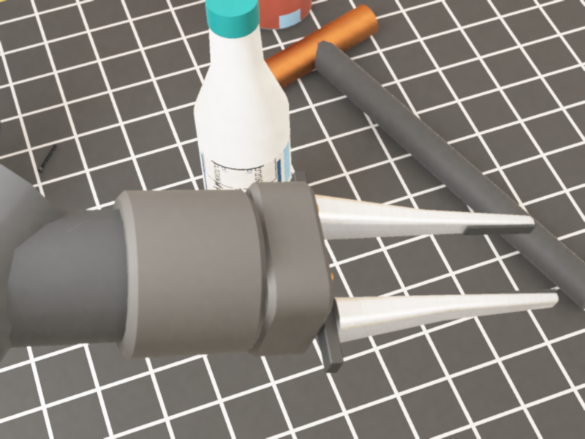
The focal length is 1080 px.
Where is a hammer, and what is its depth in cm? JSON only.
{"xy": [421, 139], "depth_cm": 81.2}
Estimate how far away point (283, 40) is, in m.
0.910
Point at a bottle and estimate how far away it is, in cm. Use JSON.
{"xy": [240, 104], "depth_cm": 64.8}
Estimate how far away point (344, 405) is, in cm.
71.2
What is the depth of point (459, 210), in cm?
80.3
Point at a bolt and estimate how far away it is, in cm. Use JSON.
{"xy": [47, 159], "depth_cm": 83.6}
